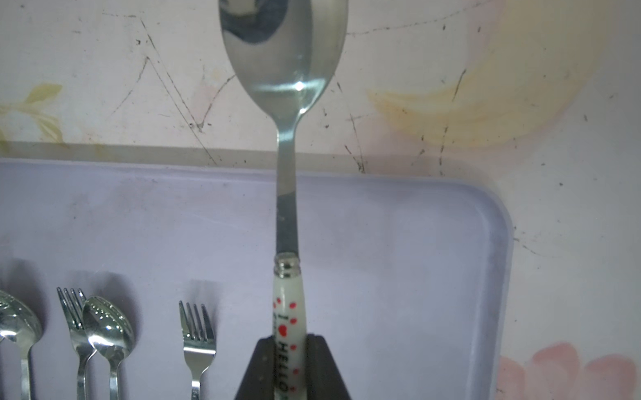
dist the surface at (291, 382) to the surface at (469, 396): 18 cm
the surface at (487, 361) z distance from camera: 20 cm
which farther the surface at (512, 225) or the surface at (291, 382): the surface at (512, 225)
the surface at (27, 5) camera range: 16 cm
